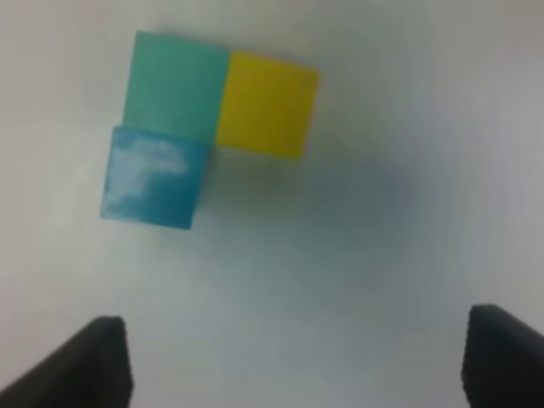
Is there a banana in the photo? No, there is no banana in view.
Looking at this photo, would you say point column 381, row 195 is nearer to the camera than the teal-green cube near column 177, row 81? Nope
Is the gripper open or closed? The gripper is open.
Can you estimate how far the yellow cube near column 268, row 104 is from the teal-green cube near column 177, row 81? 4.2 cm
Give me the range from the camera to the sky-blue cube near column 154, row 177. 23.5 cm
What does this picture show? Three cube-like blocks, one green, one yellow and one blue, sit together in an L shape on a pale surface, with two dark gripper fingers at the bottom corners.
